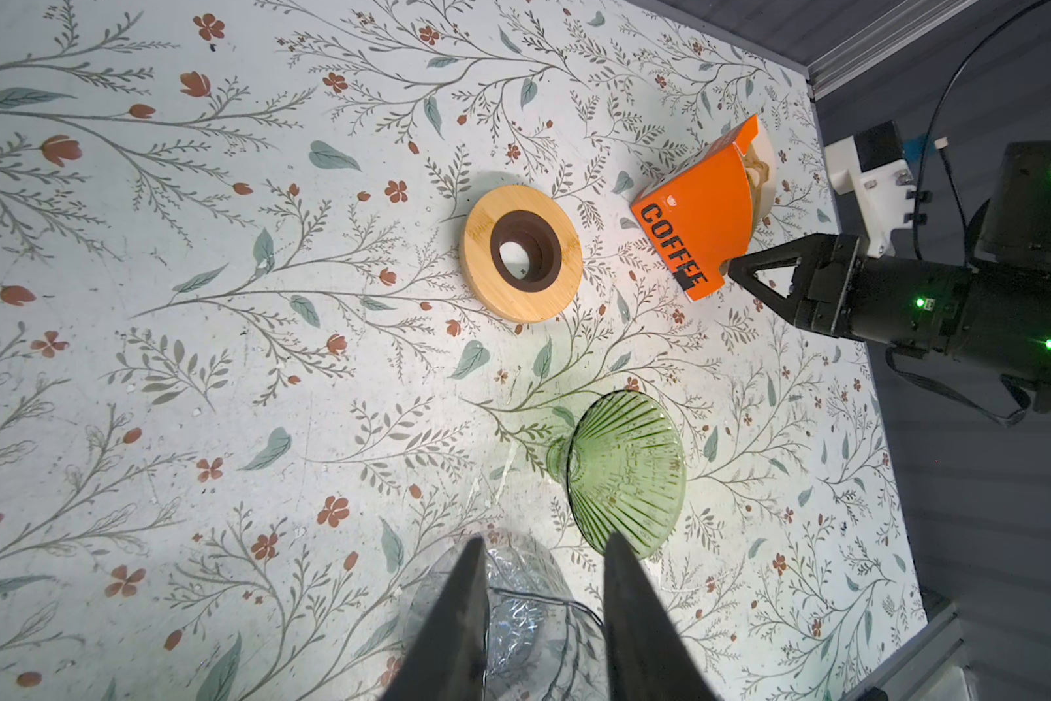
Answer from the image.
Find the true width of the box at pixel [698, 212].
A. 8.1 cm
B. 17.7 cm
A.
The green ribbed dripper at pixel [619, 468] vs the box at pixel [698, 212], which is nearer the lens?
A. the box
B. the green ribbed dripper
B.
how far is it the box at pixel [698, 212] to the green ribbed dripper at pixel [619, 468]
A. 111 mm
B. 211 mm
B.
